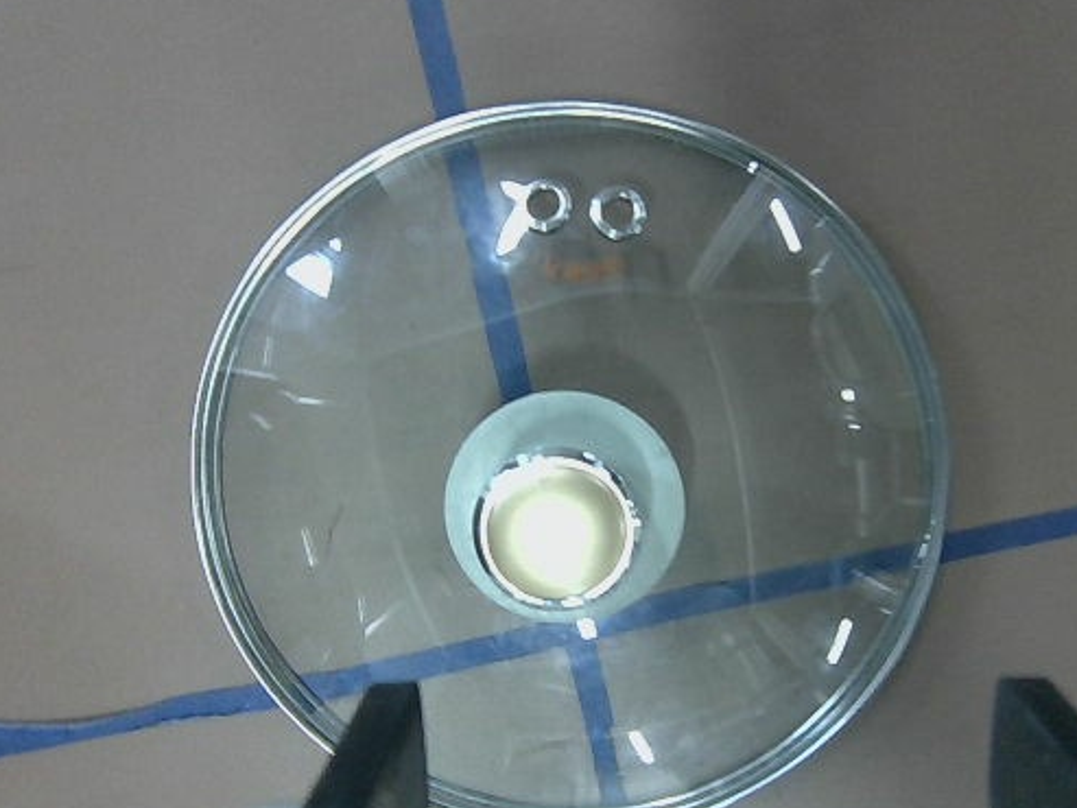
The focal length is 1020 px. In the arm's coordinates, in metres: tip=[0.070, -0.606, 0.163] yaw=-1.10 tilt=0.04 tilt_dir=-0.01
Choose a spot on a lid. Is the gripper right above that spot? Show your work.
Lid: pixel (569, 440)
Spot straight below the gripper: (674, 516)
Error right in the image ≈ -0.030 m
Error up in the image ≈ 0.025 m
Image right, in the arm's axes = (cos(yaw), sin(yaw)) = (cos(-1.10), sin(-1.10)) = (0.454, -0.891)
Image up, in the arm's axes = (-sin(yaw), cos(yaw)) = (0.891, 0.454)
Move = error right × image right + error up × image up = -0.030 × (0.454, -0.891) + 0.025 × (0.891, 0.454) = (0.009, 0.038) m
Target = tip + move = (0.070, -0.606) + (0.009, 0.038) = (0.079, -0.568) m
Length of the move = √(0.009² + 0.038²) = 0.039 m
Lined up (within 0.02 m)? 0.039 ≥ 0.02, so no
